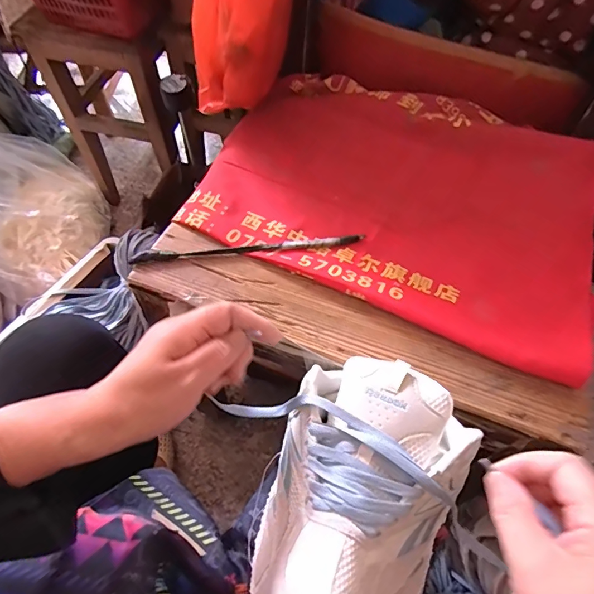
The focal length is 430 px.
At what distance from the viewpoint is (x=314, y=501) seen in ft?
0.989

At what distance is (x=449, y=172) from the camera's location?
1.608 ft

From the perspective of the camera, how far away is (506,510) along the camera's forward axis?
0.251 m

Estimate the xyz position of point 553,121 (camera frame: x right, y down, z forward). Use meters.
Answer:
(0.301, -0.206, 0.527)

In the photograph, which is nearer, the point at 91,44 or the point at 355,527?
the point at 355,527

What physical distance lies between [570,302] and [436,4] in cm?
35.5

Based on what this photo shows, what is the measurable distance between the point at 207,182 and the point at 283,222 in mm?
105

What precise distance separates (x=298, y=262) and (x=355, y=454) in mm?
195

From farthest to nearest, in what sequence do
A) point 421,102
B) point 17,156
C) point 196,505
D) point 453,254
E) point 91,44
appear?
point 17,156
point 91,44
point 421,102
point 453,254
point 196,505

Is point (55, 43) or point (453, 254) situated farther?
point (55, 43)

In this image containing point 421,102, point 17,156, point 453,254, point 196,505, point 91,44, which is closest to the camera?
point 196,505

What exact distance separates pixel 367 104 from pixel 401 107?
4.2 cm

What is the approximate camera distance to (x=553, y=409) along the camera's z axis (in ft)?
1.192

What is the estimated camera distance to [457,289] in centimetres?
42.3

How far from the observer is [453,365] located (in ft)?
1.263

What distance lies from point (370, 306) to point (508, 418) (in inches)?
5.84

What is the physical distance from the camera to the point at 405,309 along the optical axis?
40.2cm

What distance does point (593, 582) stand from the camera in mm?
205

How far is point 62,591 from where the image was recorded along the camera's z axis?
301 mm

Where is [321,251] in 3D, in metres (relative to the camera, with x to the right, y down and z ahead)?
(0.025, -0.045, 0.443)

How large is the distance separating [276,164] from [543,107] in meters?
0.318

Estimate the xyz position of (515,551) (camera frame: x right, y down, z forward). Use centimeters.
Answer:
(11.7, 13.7, 23.2)
